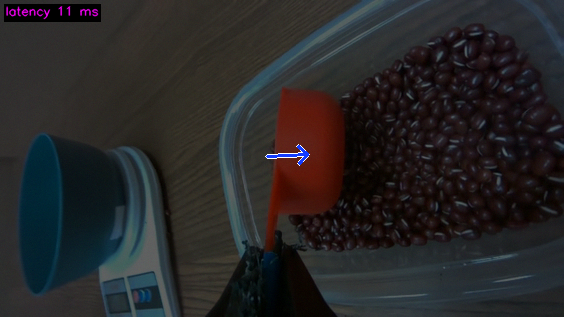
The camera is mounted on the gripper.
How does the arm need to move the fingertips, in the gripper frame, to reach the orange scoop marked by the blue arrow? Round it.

Roughly 0.01 meters to the right, 0.03 meters up and 0.03 meters forward.

